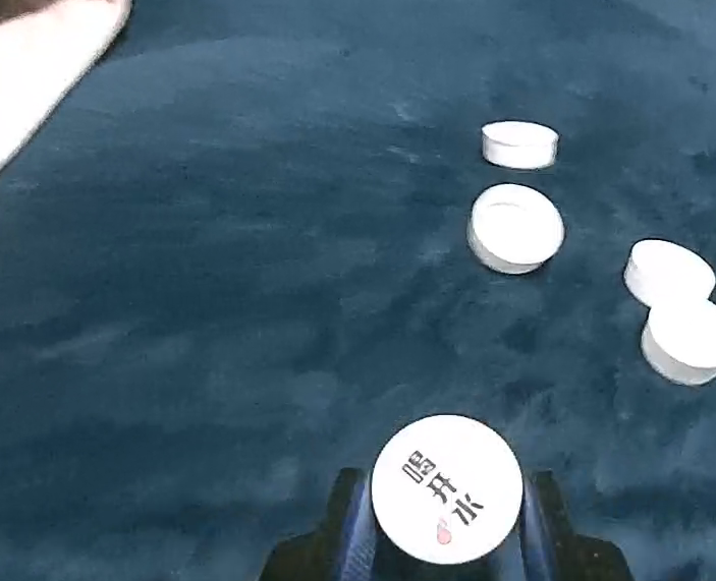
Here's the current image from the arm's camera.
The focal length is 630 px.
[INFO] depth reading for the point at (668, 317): 18.2 centimetres
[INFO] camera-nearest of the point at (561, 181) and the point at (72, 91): the point at (561, 181)
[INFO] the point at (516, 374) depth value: 18.6 centimetres
